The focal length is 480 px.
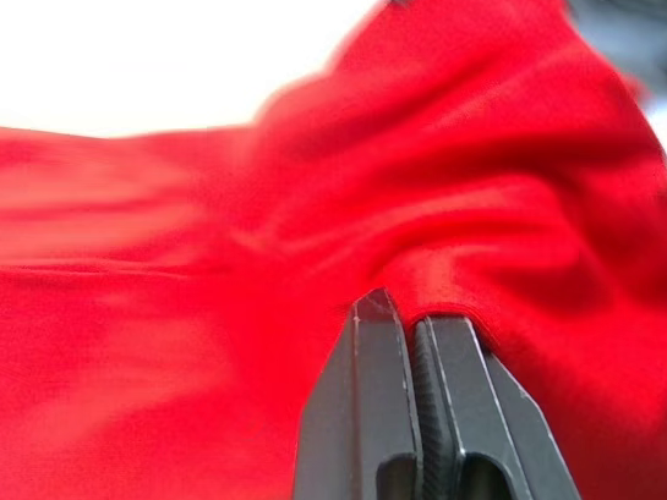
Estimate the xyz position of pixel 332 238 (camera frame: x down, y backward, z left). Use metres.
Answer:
(-0.003, -0.122, 0.000)

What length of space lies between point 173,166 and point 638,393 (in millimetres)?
187

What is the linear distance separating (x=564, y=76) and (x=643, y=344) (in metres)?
0.059

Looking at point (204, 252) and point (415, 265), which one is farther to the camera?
point (204, 252)

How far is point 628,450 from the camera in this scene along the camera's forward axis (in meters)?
0.086

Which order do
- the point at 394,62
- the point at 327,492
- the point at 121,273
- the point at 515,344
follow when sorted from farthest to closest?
1. the point at 121,273
2. the point at 394,62
3. the point at 515,344
4. the point at 327,492

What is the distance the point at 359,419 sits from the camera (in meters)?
0.060

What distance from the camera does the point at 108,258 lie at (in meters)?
0.177

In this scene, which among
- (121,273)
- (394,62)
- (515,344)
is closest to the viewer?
(515,344)

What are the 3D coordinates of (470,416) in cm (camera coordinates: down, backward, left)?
(2.1, -6.0, -1.7)

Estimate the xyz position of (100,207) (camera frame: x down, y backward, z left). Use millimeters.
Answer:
(-17, -195, 93)

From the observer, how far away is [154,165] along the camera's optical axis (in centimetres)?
21.1

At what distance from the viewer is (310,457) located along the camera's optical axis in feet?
0.196

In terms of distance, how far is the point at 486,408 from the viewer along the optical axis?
0.061 m

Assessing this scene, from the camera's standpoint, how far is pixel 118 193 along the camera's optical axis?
0.200m

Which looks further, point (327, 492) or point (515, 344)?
point (515, 344)

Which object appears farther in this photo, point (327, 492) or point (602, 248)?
point (602, 248)

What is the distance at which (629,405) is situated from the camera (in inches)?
3.44

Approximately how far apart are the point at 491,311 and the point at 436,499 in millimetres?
31

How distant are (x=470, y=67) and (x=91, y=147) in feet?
0.575

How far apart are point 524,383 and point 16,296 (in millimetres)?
164

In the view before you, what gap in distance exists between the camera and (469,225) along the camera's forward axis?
3.76 inches

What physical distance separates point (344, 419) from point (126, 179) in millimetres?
176
